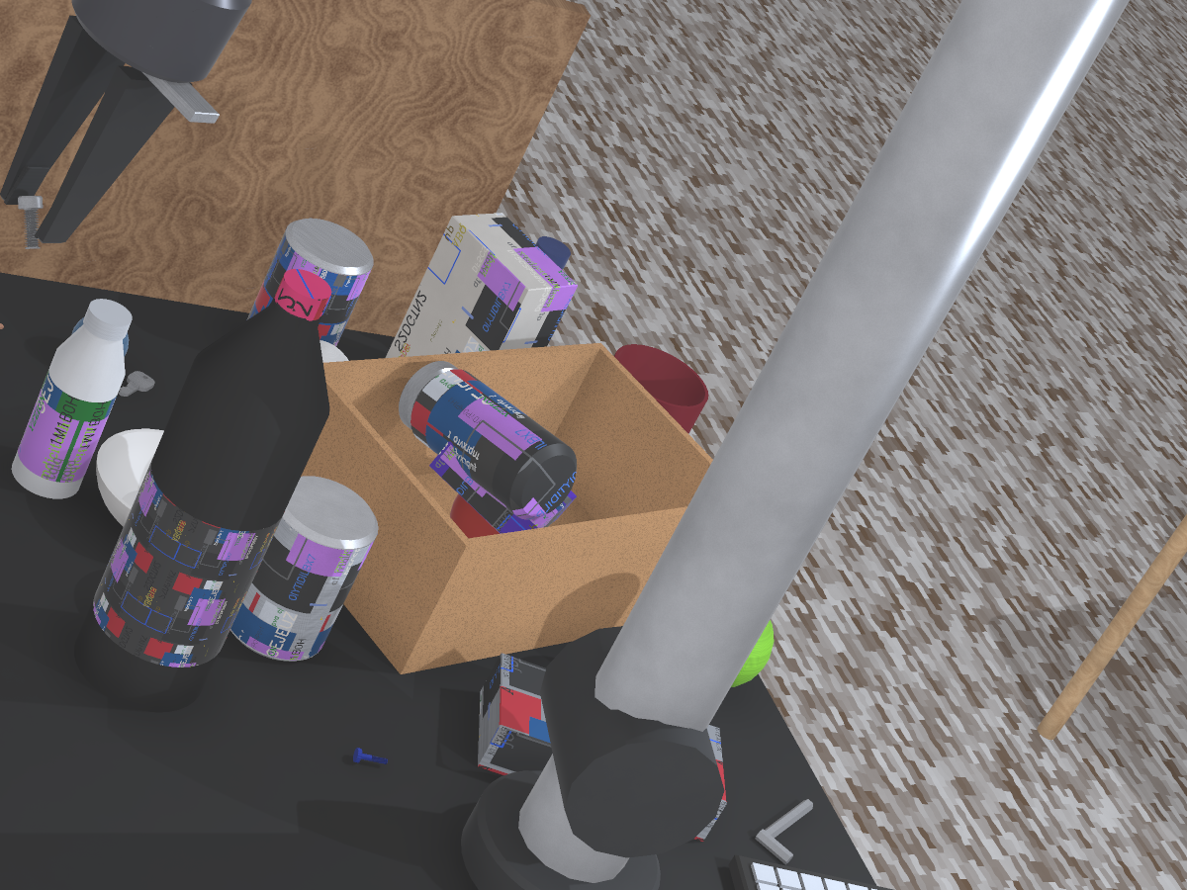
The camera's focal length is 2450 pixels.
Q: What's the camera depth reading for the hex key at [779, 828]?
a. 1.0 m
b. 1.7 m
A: b
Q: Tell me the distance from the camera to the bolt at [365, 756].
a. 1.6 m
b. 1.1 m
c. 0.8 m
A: a
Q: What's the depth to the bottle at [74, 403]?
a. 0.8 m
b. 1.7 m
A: b
